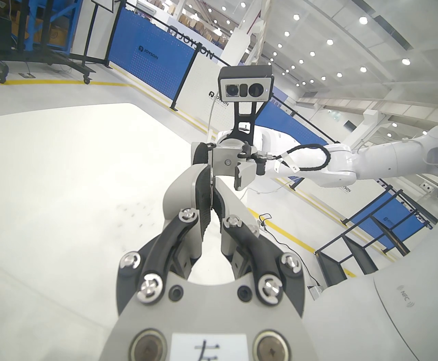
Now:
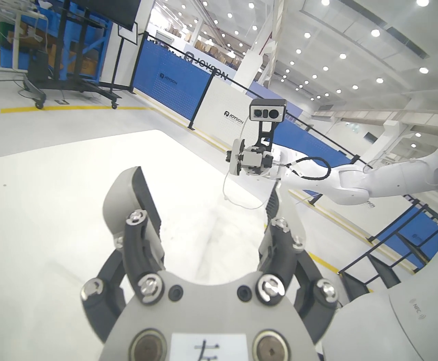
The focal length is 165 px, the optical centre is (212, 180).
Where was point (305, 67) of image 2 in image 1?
[292, 51]
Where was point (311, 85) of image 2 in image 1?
[298, 71]
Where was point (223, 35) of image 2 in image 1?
[209, 9]
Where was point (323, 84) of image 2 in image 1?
[309, 70]
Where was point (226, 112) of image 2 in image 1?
[211, 93]
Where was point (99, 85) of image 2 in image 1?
[69, 58]
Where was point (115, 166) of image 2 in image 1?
[73, 140]
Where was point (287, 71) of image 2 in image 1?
[274, 54]
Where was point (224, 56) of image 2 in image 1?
[210, 33]
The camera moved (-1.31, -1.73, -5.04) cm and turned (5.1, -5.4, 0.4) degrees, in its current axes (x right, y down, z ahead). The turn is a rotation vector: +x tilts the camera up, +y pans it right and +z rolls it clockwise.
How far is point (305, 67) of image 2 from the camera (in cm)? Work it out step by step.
In image 1: (292, 51)
Lens distortion: too large to triangulate
Depth ≈ 545.1 cm
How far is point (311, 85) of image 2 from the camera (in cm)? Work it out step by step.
In image 1: (298, 71)
Lens distortion: too large to triangulate
Depth ≈ 589.7 cm
